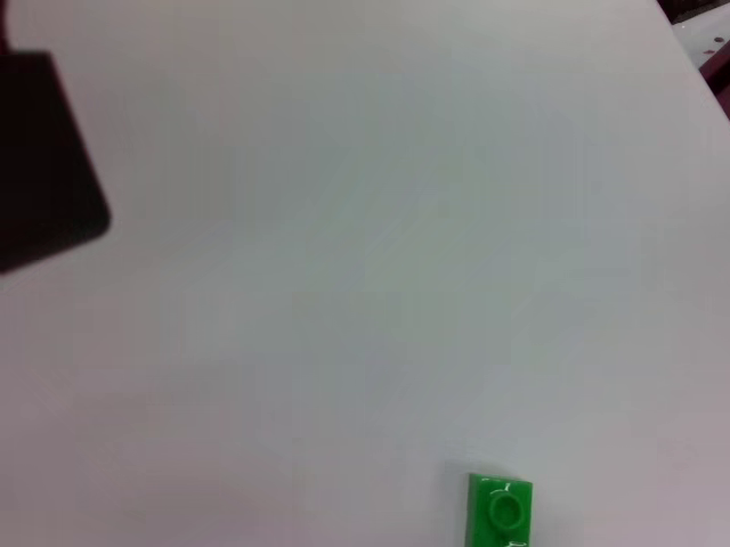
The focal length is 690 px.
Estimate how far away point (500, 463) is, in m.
0.196
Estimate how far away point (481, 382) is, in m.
0.200
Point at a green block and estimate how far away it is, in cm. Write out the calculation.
Pixel: (501, 508)
Edge pixels: (466, 509), (530, 513)
Apparent size = sqrt((530 - 466)^2 + (513 - 509)^2) = 64 px
Actual size ≈ 1.7 cm
Distance = focal length * actual size / apparent size = 690 * 1.7 / 64 = 18.3 cm
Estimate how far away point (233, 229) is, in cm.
20.6
